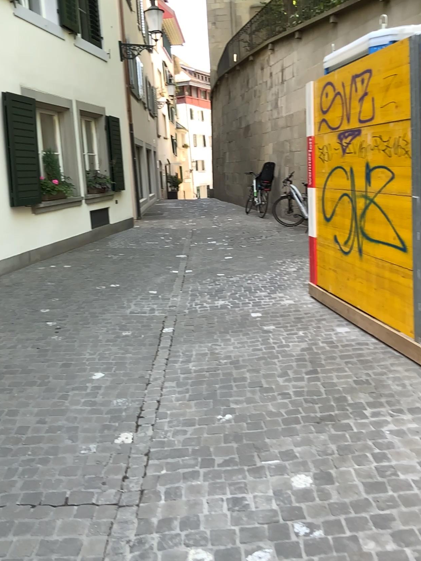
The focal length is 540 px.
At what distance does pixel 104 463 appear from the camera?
276 centimetres

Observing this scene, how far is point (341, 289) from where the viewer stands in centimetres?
483

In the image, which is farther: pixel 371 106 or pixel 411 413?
pixel 371 106

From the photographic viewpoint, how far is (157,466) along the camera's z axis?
8.93 feet

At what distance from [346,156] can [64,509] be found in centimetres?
343

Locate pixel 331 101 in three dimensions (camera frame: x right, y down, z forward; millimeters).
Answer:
(1029, -1526, 4532)

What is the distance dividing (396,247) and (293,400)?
139cm

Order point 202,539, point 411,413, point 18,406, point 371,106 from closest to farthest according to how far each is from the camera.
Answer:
point 202,539
point 411,413
point 18,406
point 371,106

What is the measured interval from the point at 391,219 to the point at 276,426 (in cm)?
177

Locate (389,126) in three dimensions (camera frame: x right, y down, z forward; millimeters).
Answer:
(1225, -1055, 3647)

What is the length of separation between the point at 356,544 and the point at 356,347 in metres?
2.13

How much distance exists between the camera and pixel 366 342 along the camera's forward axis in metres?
4.17

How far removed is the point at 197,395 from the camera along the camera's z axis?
3.50 m

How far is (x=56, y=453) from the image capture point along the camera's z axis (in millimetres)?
2865

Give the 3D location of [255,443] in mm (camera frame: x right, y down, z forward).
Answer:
(240, 863, 2853)

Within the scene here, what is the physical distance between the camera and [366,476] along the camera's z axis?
2.49m

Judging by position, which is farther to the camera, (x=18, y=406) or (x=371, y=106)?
(x=371, y=106)

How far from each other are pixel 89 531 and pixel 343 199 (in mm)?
3376

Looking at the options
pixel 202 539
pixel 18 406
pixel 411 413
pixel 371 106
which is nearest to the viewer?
pixel 202 539

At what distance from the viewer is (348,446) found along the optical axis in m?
2.75

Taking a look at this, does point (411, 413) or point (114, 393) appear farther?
point (114, 393)

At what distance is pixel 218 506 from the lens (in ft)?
7.78

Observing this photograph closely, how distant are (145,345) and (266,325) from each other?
1107 mm
